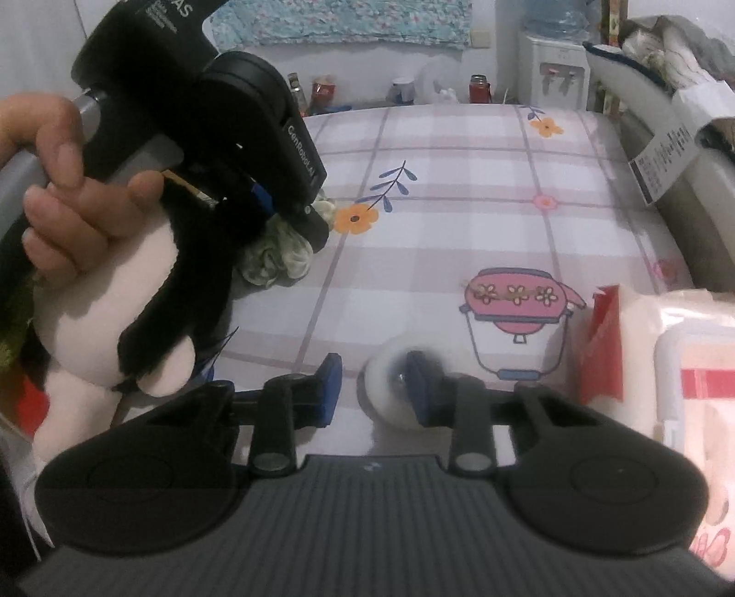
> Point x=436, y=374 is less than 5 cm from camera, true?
No.
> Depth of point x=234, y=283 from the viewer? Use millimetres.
240 mm.
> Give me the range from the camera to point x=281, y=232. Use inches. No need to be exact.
8 in.
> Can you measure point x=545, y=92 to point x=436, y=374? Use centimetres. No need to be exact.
139 cm.
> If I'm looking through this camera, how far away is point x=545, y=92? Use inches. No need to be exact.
42 in.
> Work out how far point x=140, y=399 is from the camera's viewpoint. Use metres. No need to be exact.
0.18 m.
